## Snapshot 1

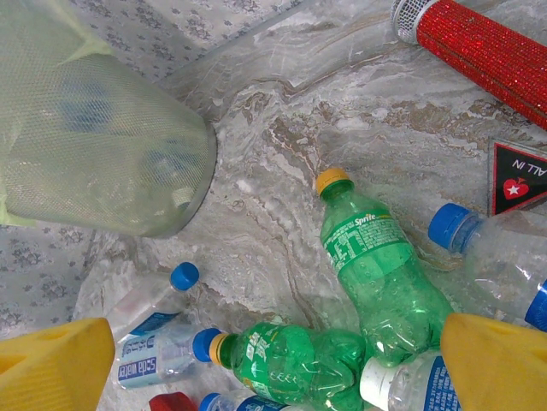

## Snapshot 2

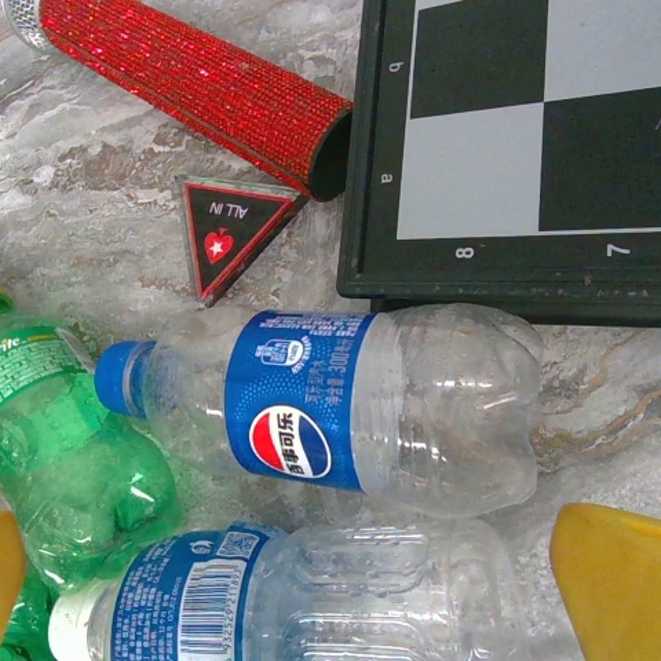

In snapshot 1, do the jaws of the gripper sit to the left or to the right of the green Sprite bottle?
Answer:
left
